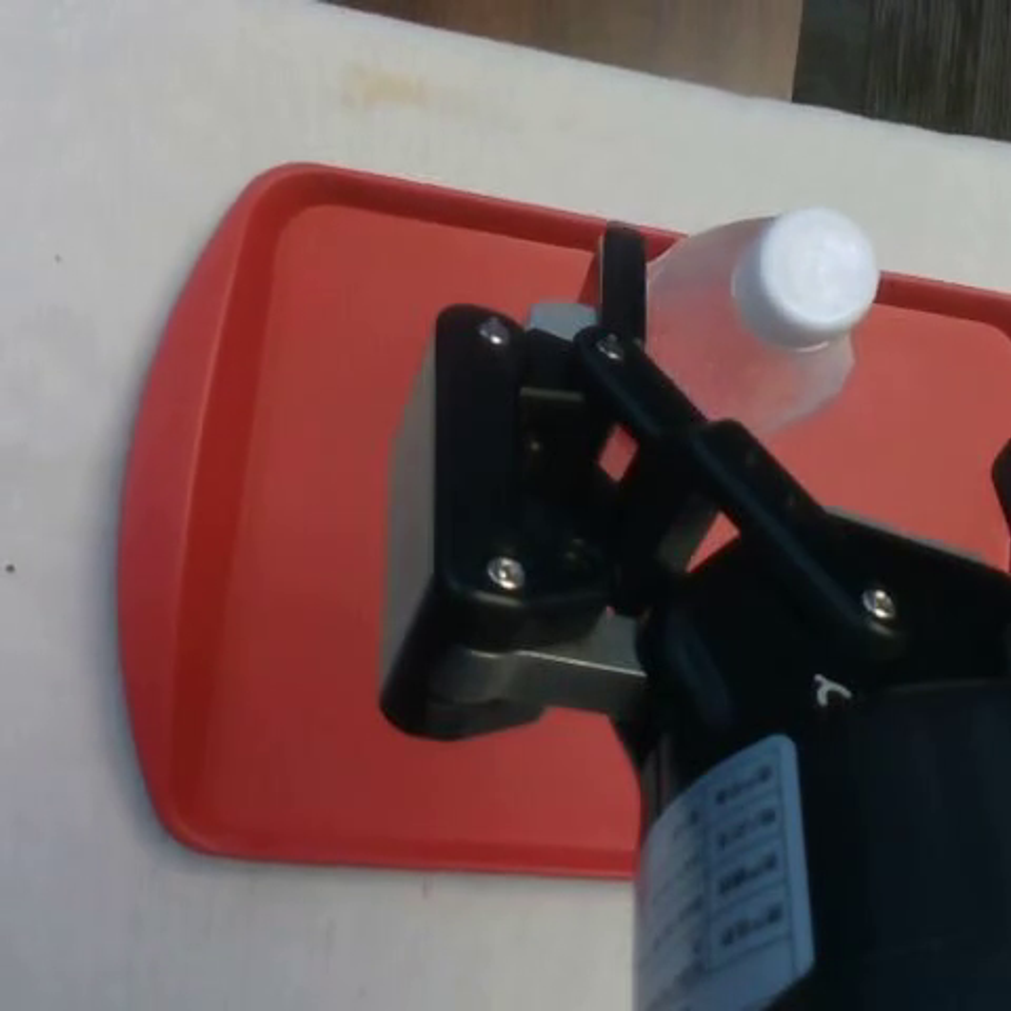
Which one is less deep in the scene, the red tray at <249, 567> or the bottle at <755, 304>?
The bottle
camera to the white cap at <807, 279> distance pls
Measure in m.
0.309 metres
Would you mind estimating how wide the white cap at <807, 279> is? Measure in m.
0.031 metres
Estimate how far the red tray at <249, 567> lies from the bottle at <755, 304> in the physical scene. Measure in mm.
257 millimetres
